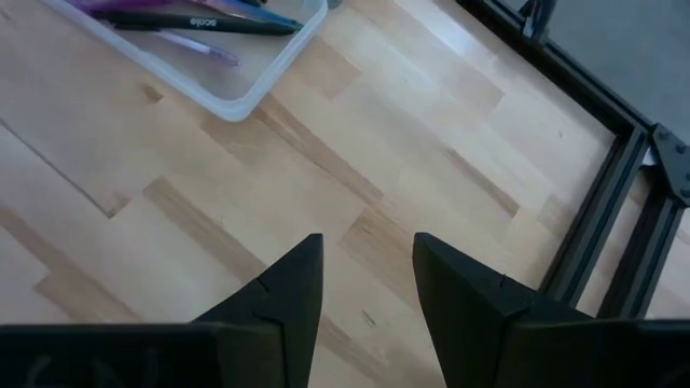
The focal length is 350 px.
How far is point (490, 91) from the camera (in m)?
0.334
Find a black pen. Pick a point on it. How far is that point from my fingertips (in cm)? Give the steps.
Where the fingertips would meet: at (378, 252), depth ≈ 10.9 cm
Black pen: at (142, 21), depth ≈ 26.8 cm
Ahead = object depth - fingertip depth = 26.8 - 10.9 = 15.9 cm
Right of the fingertips ≈ -16.6 cm
Down from the fingertips ≈ -15.1 cm
Straight-line distance = sqrt(ahead^2 + right^2 + down^2) = sqrt(15.9^2 + (-16.6)^2 + (-15.1)^2) = 27.5 cm
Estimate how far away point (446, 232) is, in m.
0.283
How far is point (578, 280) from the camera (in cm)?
27.9
